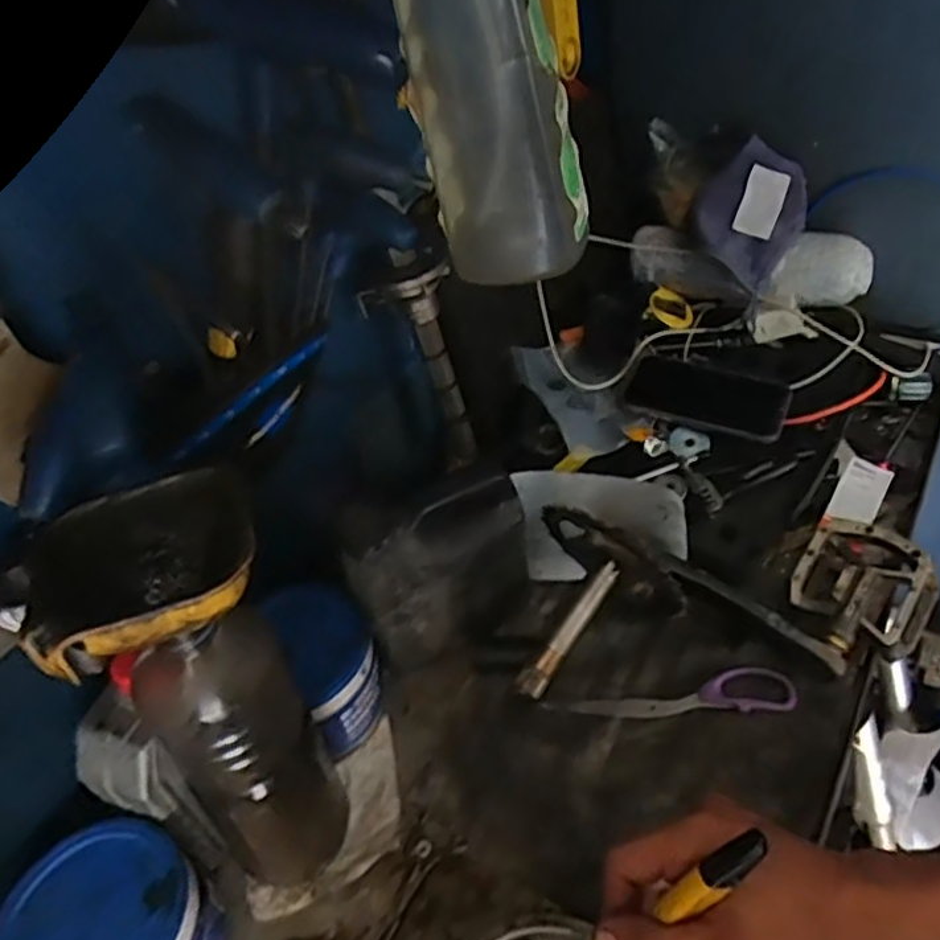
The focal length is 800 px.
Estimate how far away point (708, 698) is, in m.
0.615
